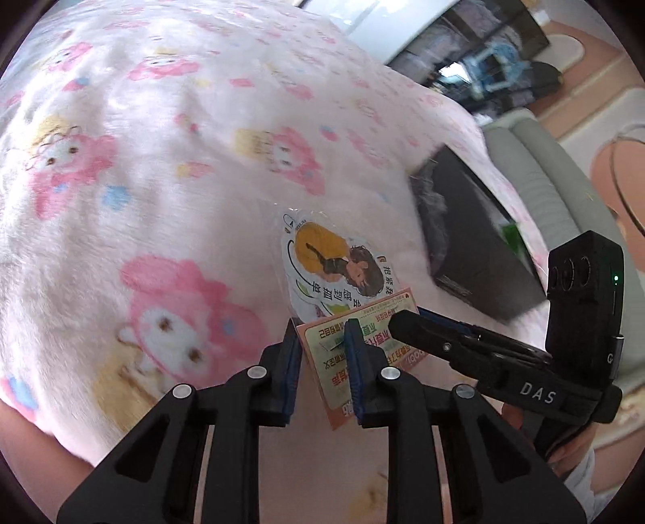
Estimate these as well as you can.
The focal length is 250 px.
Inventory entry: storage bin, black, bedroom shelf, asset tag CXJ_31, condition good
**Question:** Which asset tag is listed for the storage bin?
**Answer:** CXJ_31

**Question:** In this image, is the surface at (x=358, y=111) over 700 mm away from the camera? Reply YES or NO.
**Answer:** NO

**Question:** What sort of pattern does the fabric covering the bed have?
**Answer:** It is pale with scattered pink cartoon characters and small coloured shapes.

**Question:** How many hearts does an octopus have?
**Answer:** An octopus has three hearts.

**Question:** How far back from the lens is the surface at (x=326, y=403) (millimetres)? A rough figure will do. Digits only.
**Answer:** 103

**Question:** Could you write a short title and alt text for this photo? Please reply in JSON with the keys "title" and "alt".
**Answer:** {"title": "Gripper Over a Soft Blanket", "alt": "A black two-fingered gripper reaches toward a small printed packet on a pale, fluffy blanket with pink cartoon characters."}

**Question:** In terms of distance from the camera, does the surface at (x=395, y=105) exceed the black box near (x=476, y=242)? Reply YES or NO.
**Answer:** YES

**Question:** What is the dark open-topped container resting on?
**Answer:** The fluffy blanket

